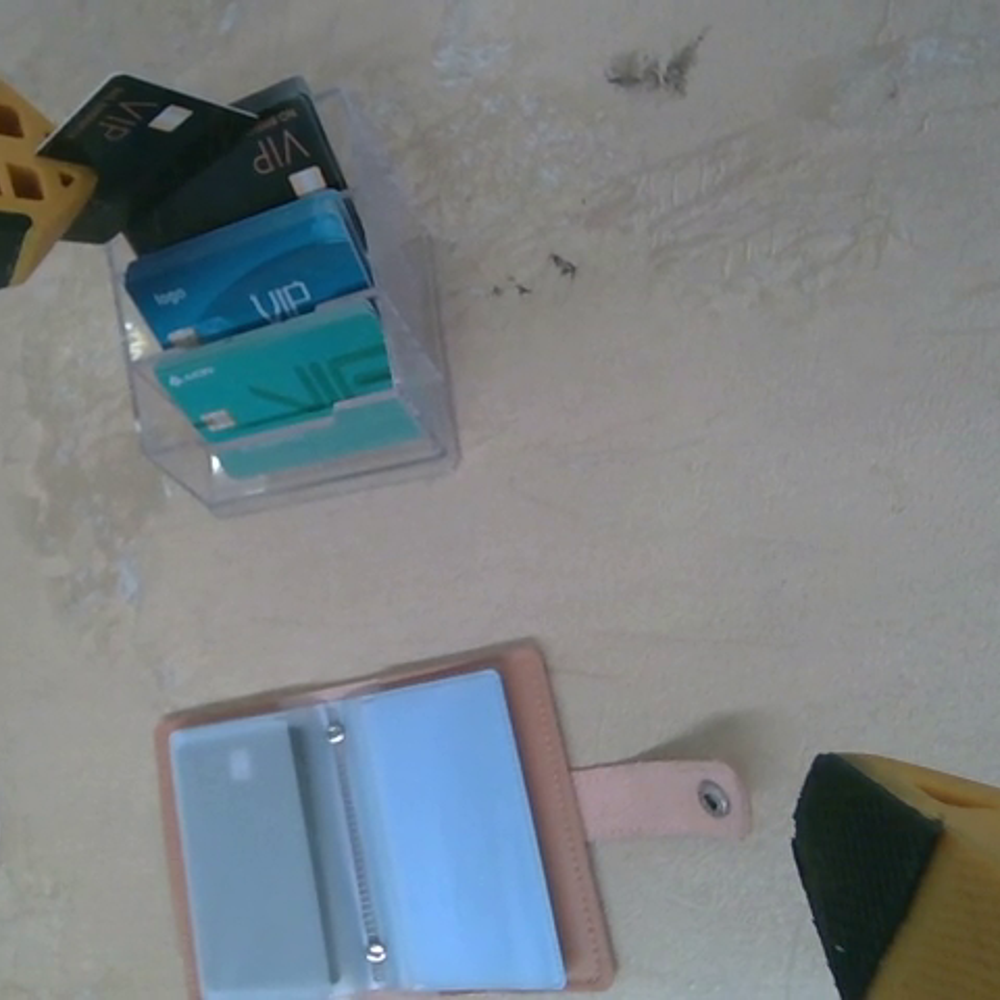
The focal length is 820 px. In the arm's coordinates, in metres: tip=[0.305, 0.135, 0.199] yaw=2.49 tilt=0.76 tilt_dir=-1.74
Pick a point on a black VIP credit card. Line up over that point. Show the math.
Black VIP credit card: at (148, 136)
Spot straight below the gripper: (630, 703)
Offset right in the image ≈ -0.114 m
Offset up in the image ≈ 0.168 m
Image right, in the arm's axes = (cos(yaw), sin(yaw)) = (cos(2.49), sin(2.49)) = (-0.795, 0.606)
Image up, in the arm's axes = (-sin(yaw), cos(yaw)) = (-0.606, -0.795)
Move = offset right × image right + offset up × image up = -0.114 × (-0.795, 0.606) + 0.168 × (-0.606, -0.795) = (-0.011, -0.203) m
Target = tip + move = (0.305, 0.135) + (-0.011, -0.203) = (0.294, -0.068) m
Distance to move = √((-0.011)² + (-0.203)²) = 0.203 m
Lined up before the move (within 0.02 m)? 0.203 ≥ 0.02, so no
